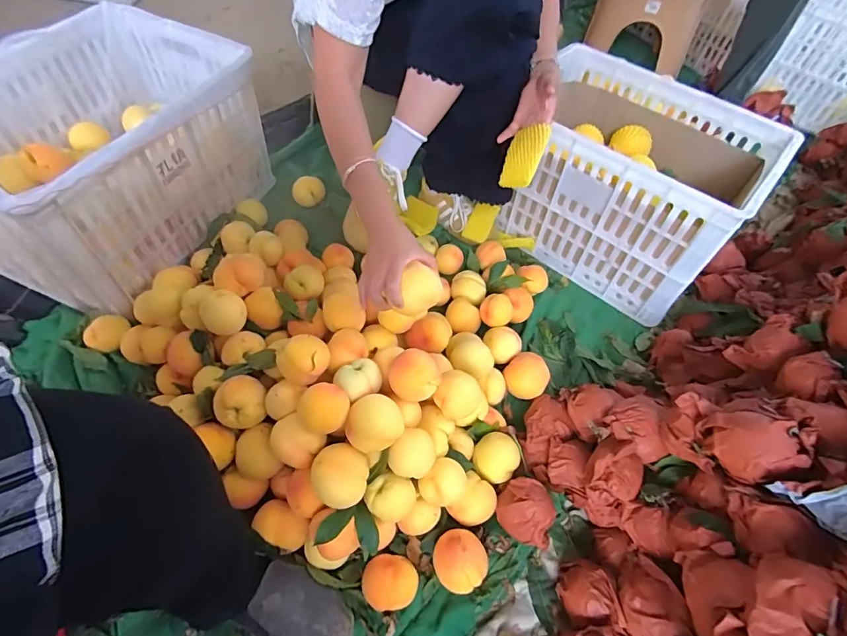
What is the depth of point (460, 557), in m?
0.58
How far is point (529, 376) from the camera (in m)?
0.77
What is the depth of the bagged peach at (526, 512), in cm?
64.9
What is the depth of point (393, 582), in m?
0.57
